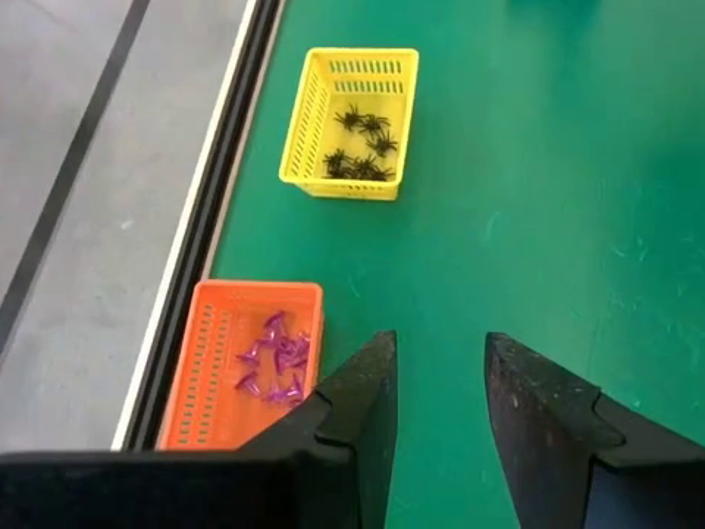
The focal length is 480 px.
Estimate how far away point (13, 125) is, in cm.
169.2
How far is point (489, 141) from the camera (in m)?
0.485
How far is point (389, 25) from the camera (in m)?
0.552
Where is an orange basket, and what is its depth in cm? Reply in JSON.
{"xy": [216, 416], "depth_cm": 41.9}
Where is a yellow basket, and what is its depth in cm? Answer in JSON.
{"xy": [363, 78], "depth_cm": 49.8}
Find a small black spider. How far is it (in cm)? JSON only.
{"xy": [373, 122], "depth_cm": 50.2}
